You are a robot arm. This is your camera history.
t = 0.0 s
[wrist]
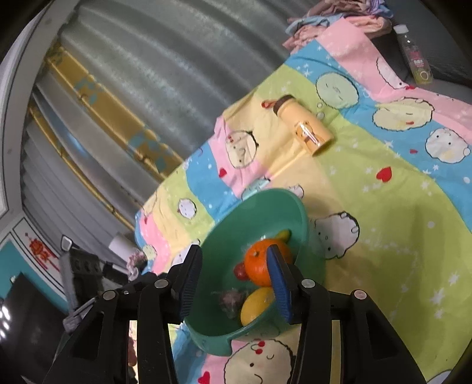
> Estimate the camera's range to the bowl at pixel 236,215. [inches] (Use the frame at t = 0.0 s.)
11.7in
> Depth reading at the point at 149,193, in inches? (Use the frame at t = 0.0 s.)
44.0in
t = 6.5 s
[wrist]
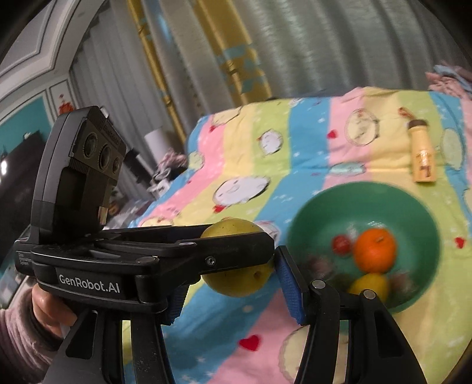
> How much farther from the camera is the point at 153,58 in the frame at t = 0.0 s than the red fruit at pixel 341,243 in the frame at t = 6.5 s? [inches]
18.0in
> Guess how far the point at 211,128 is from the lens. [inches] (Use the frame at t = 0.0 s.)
34.9in
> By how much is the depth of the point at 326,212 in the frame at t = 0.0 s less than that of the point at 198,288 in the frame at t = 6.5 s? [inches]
1.9in
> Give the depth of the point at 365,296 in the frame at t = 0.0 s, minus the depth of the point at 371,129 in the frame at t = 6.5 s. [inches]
-10.6in
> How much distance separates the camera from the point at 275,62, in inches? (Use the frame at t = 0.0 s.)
27.4in
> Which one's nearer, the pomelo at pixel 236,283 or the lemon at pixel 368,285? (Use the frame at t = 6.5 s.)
The pomelo
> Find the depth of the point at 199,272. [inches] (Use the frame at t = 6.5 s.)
3.1in
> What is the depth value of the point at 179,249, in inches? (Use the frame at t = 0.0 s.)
25.1in
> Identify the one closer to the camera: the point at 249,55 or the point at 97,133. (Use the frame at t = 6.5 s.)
The point at 97,133
